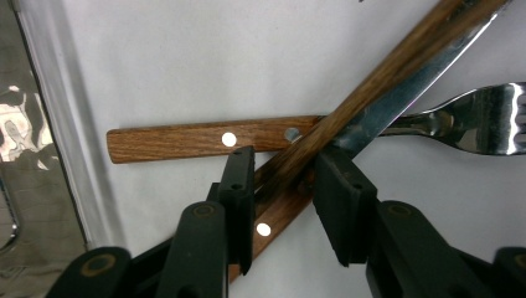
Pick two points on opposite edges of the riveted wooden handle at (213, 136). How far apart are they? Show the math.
Actual size ~ 1.4 cm
Edges: (212, 123), (215, 154)
Size in pixels = sqrt((215 - 212)**2 + (154 - 123)**2) = 31 px
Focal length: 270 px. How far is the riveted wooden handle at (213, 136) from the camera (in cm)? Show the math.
Distance from the camera = focal length * actual size / size in pixels = 270 * 1.4 / 31 = 12.2 cm
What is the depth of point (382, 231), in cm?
6.3
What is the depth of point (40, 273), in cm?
12.3
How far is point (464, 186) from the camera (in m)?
0.110
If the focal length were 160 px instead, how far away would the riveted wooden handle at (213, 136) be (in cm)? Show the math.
Distance from the camera = focal length * actual size / size in pixels = 160 * 1.4 / 31 = 7.2 cm
